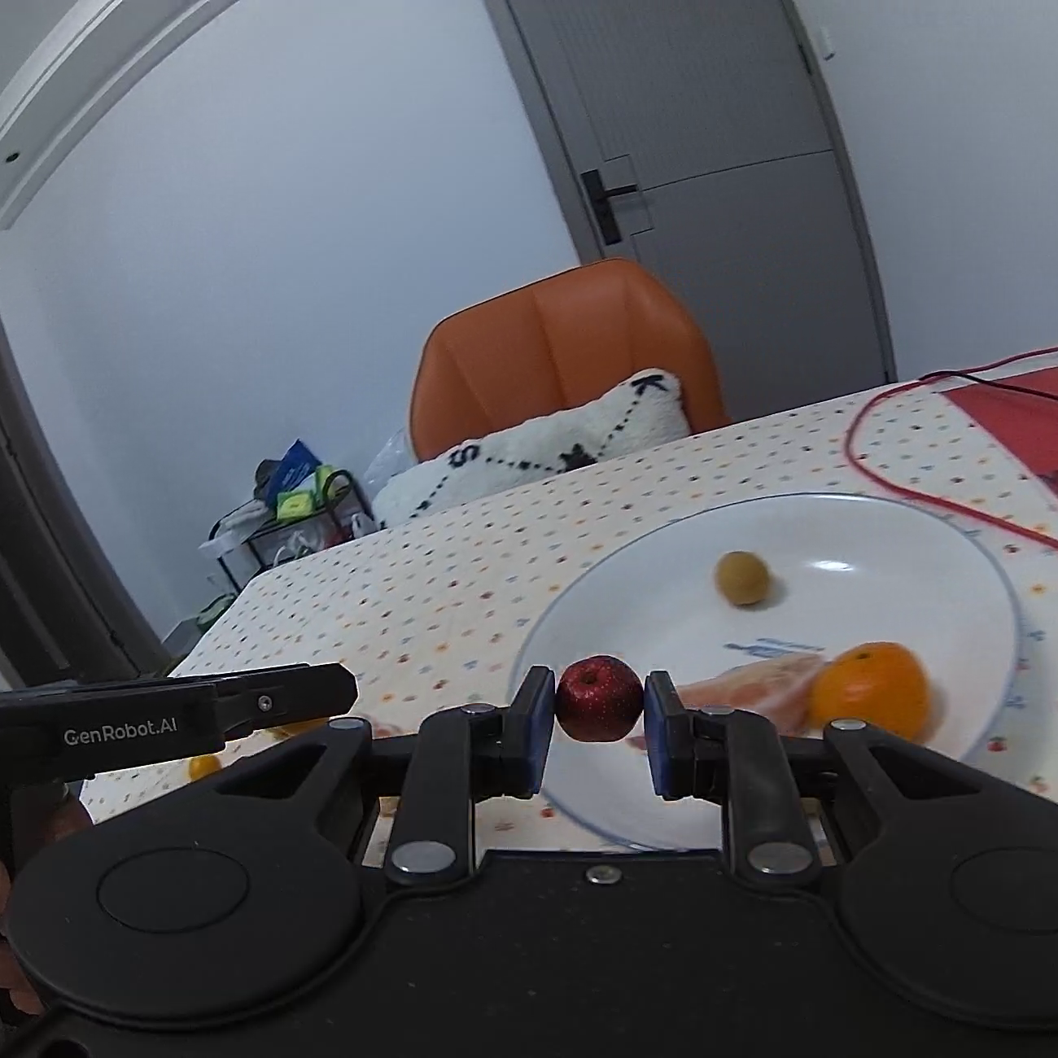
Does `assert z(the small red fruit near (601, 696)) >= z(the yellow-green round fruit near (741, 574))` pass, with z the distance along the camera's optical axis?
no
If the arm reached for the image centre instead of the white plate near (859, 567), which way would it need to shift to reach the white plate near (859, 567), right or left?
right
